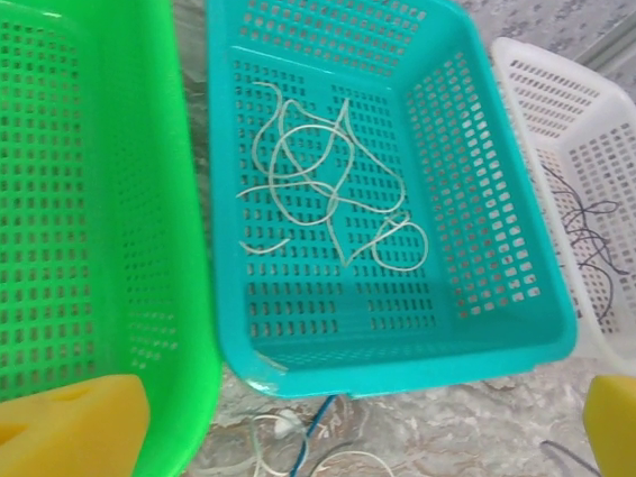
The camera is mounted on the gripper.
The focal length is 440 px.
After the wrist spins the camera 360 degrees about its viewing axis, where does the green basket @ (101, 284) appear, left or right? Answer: Left
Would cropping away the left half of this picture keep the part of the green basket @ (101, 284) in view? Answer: No
